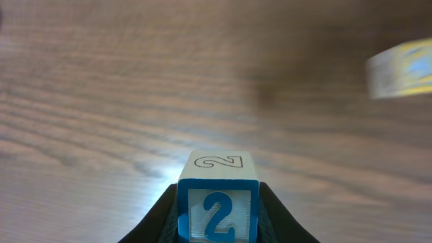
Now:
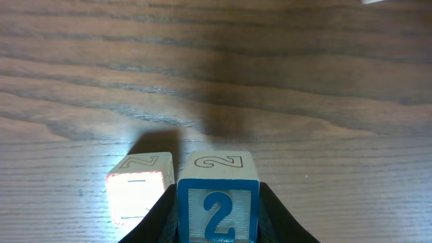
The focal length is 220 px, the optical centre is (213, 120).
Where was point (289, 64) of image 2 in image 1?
[311, 138]
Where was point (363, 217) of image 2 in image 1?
out of view
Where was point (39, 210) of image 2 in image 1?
[116, 224]
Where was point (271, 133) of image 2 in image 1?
[293, 192]
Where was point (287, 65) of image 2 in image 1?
[308, 139]
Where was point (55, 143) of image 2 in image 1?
[133, 177]
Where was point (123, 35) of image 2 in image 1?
[187, 109]
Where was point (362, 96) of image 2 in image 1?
[378, 170]
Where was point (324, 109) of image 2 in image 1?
[341, 177]
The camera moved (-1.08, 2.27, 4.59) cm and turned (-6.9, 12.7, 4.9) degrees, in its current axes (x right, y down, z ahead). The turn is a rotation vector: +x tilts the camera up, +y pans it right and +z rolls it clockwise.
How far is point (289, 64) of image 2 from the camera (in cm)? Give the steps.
In image 1: (311, 138)
Lens distortion: small
Corrected for the turn = (311, 138) rotated by (6.9, -12.7, -4.9) degrees = (257, 105)
Shift in y = 105 - 64 = 41 px
Pixels from centre = 105 - 120 = -15 px
Depth = (focal length * move down - pixels from centre * move ahead) / shift = (220 * 2.27 - (-15) * 4.59) / 41 = (499.4 - (-68.85)) / 41 = 568.25 / 41 = 13.9 cm
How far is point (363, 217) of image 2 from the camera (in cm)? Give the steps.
In image 1: out of view, so can't triangulate
Depth ~ 15.4 cm
